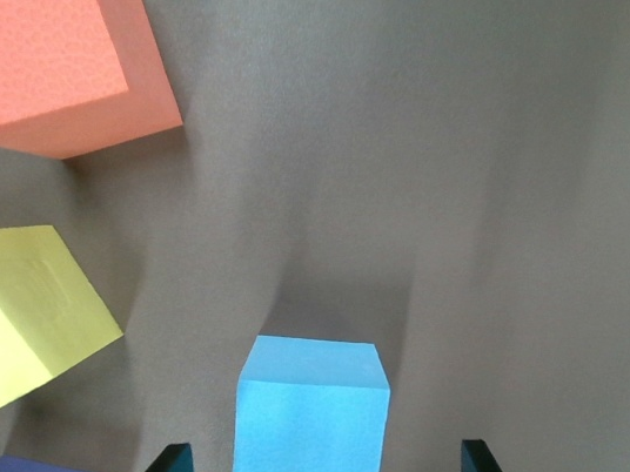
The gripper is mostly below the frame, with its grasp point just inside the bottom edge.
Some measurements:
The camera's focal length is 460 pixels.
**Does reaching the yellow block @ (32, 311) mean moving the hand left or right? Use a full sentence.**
From the hand's current position, the yellow block @ (32, 311) is to the left.

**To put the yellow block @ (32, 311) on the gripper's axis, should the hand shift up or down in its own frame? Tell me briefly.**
You'd move up.

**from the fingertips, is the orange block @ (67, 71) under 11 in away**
yep

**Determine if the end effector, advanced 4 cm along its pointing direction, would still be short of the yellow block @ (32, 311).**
nope

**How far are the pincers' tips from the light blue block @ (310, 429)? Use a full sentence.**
The distance from the fingertips to the light blue block @ (310, 429) is 0.9 cm.

